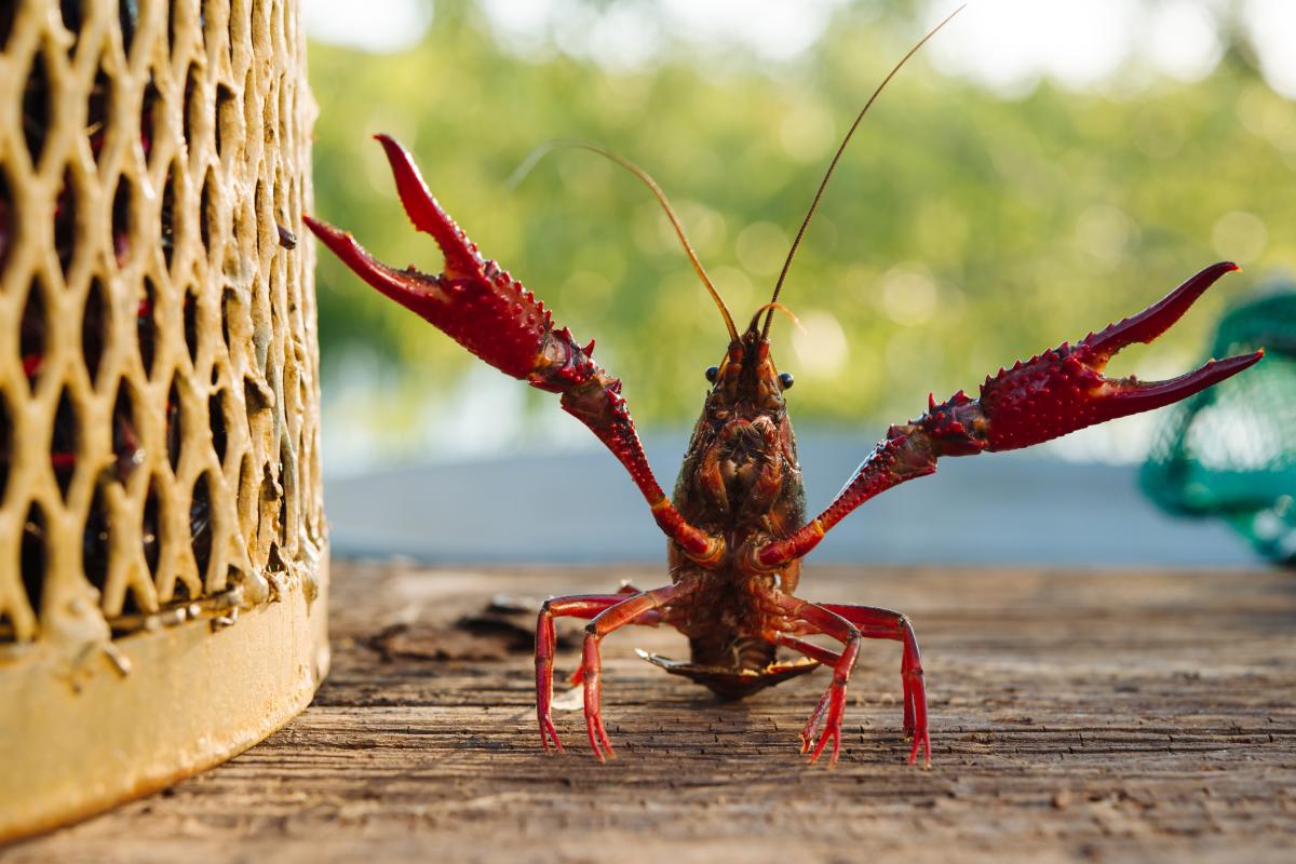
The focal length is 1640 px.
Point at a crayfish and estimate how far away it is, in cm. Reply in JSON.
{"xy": [753, 463], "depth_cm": 32.2}
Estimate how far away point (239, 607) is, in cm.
27.5
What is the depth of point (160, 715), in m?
0.261
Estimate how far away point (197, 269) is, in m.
0.265
